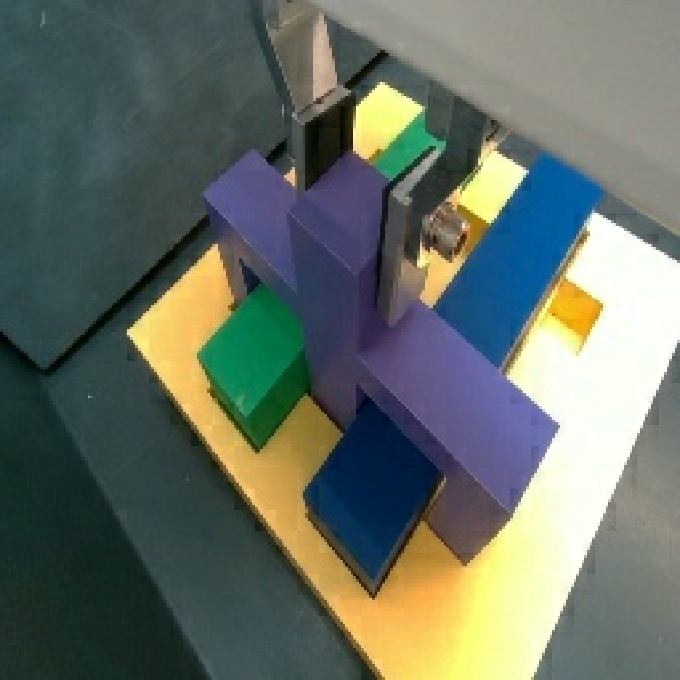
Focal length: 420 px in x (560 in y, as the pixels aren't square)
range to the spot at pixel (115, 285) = 305mm
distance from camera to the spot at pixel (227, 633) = 216mm
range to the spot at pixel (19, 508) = 191mm
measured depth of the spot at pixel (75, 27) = 286mm
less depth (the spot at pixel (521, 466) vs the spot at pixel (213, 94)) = the spot at pixel (521, 466)
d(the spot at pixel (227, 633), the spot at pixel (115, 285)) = 201mm
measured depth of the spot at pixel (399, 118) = 299mm
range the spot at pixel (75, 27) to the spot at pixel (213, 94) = 97mm
